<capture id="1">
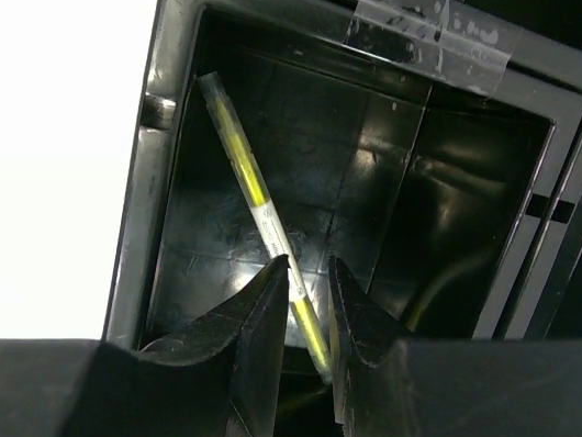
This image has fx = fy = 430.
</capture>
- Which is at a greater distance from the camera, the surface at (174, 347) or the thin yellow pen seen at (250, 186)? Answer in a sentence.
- The thin yellow pen seen at (250, 186) is further away.
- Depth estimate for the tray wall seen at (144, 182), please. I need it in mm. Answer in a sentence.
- Its depth is about 103 millimetres.
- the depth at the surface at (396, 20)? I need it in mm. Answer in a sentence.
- It's roughly 102 millimetres from the lens.
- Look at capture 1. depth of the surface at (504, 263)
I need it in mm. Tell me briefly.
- Estimated at 131 millimetres.
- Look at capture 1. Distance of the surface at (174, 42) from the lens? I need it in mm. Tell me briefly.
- 95 millimetres from the camera.
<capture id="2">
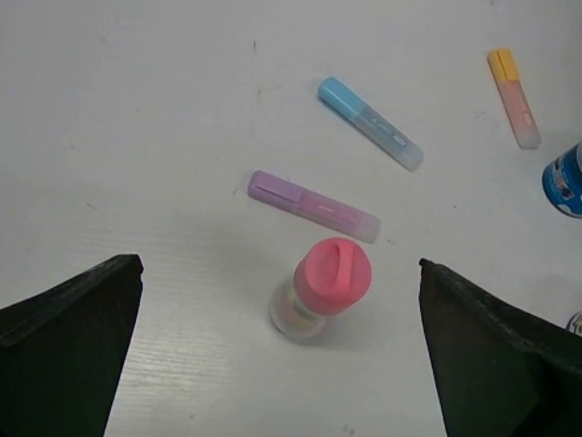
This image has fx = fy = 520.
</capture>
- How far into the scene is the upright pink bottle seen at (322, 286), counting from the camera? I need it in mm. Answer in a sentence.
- The camera is 294 millimetres from the upright pink bottle seen at (322, 286).
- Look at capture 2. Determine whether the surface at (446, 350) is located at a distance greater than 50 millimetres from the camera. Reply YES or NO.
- YES
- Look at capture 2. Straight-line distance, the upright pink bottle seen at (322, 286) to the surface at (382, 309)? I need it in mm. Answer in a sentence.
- I get 151 millimetres.
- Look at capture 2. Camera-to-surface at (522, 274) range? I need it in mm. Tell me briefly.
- Looks like 466 millimetres.
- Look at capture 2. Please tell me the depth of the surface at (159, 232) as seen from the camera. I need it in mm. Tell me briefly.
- 417 millimetres or so.
